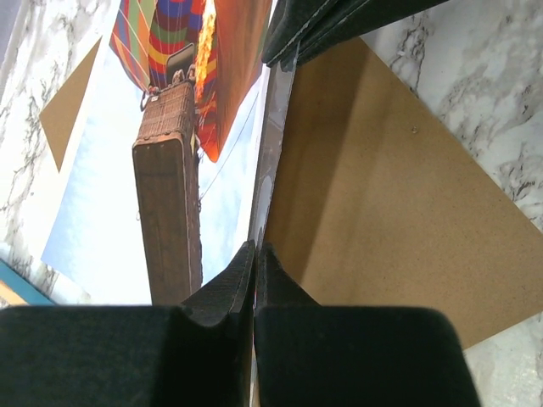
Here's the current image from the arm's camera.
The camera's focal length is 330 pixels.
In the left-right direction, the backing board @ column 390, row 186 is displaced from the claw by 78 millimeters to the right.
